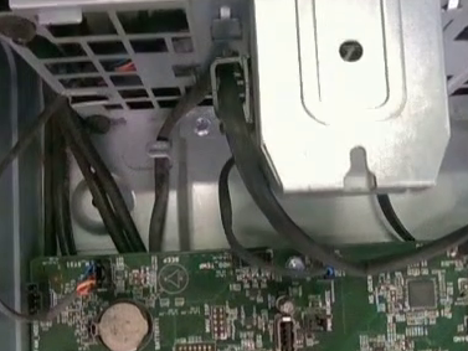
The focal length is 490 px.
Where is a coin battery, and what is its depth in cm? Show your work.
Location: (121, 326)
Edges: (105, 346), (142, 306)
Size in the image = sqrt((142 - 105)^2 + (346 - 306)^2) = 54 px
True size ≈ 2.2 cm
Distance from the camera = focal length * true size / size in the image = 490 * 2.2 / 54 = 20.0 cm
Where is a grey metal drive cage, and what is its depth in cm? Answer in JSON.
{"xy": [348, 66], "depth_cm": 12.5}
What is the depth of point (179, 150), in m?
0.221
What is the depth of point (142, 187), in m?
0.223
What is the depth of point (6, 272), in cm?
19.0
